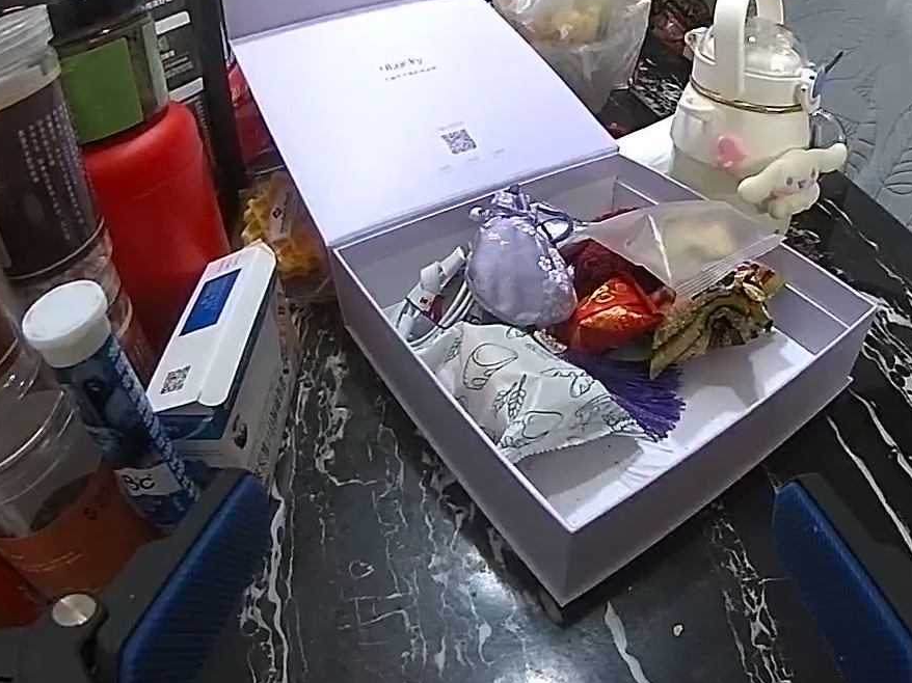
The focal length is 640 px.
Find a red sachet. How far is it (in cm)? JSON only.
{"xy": [616, 305], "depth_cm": 33.6}
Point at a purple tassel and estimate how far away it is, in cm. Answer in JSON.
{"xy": [648, 406], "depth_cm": 32.1}
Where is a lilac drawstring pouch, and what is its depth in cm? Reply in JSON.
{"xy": [518, 266], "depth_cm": 31.6}
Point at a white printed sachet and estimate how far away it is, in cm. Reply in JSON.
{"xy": [528, 395], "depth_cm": 26.7}
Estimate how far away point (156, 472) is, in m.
0.213
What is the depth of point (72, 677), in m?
0.052
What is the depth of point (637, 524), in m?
0.242
